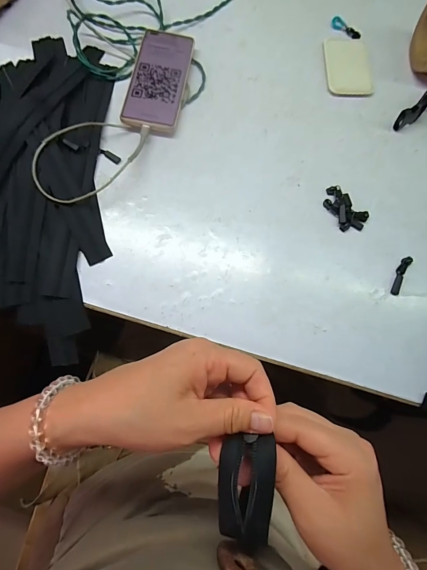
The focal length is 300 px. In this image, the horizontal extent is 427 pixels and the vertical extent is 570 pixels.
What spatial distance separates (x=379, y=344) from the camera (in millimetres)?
365

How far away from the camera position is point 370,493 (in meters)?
0.195

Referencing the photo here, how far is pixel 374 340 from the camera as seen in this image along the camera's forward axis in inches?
14.43

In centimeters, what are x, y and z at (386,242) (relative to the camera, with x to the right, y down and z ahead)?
(22.4, -5.6, 39.6)

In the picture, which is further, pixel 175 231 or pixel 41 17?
pixel 41 17

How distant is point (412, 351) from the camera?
1.198ft

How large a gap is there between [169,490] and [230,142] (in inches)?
16.80

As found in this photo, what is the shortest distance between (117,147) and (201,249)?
189mm

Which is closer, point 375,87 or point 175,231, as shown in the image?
point 175,231

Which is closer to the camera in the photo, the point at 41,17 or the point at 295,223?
the point at 295,223

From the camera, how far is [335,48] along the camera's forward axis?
0.463 meters

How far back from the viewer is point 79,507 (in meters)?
0.331

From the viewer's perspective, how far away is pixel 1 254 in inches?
14.33

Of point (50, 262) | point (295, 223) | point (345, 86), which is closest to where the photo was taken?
point (50, 262)

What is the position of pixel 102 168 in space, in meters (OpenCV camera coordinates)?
(-0.149, -0.157, 0.404)

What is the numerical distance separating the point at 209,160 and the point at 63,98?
21.7 cm

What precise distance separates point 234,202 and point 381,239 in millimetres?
197

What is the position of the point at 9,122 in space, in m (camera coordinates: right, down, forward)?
(-0.263, -0.209, 0.383)

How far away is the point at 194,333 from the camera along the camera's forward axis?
360mm

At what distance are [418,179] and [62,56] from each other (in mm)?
544

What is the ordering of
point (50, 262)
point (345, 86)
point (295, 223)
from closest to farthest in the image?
point (50, 262) < point (295, 223) < point (345, 86)

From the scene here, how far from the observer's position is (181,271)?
377 millimetres

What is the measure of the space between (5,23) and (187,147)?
359mm
